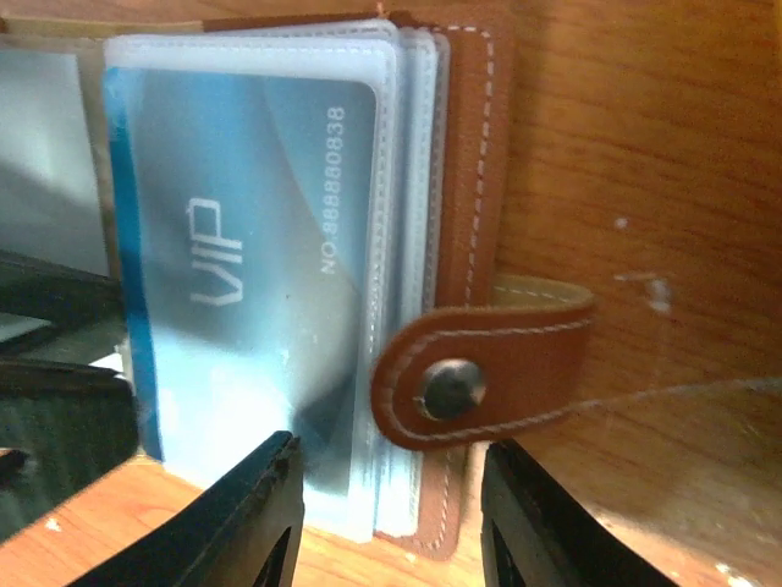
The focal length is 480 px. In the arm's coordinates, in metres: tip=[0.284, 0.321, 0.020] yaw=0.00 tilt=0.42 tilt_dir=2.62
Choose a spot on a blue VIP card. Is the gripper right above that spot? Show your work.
Blue VIP card: pixel (242, 171)
Going straight down, the gripper lands at: (398, 454)
Error right in the picture ≈ -0.025 m
Error up in the picture ≈ 0.055 m
Picture right, in the arm's axes = (cos(yaw), sin(yaw)) = (cos(0.00), sin(0.00)) = (1.000, 0.000)
Picture up, in the arm's axes = (-sin(yaw), cos(yaw)) = (0.000, 1.000)
Move = error right × picture right + error up × picture up = -0.025 × (1.000, 0.000) + 0.055 × (0.000, 1.000) = (-0.025, 0.055) m
Target = tip + move = (0.284, 0.321) + (-0.025, 0.055) = (0.259, 0.376) m
Distance to move = √((-0.025)² + 0.055²) = 0.060 m
Lined up (within 0.02 m)? 0.060 ≥ 0.02, so no
